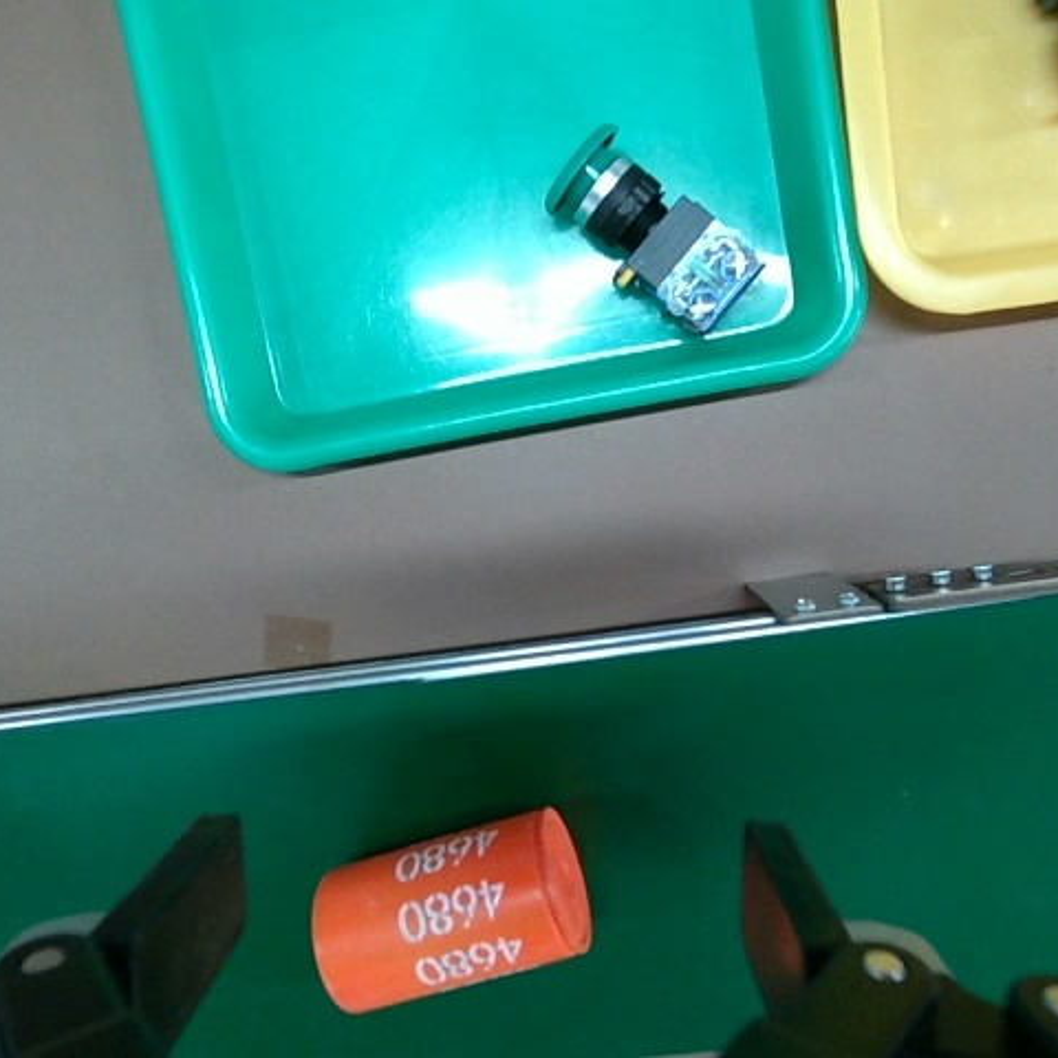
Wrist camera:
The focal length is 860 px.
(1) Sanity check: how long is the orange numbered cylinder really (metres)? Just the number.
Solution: 0.086
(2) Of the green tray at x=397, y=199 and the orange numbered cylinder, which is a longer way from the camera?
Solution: green tray
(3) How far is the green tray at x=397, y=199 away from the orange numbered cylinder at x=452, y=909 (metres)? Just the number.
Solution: 0.261
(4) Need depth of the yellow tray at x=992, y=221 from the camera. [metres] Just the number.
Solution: 0.323
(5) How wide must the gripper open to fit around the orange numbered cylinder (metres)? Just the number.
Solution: 0.043
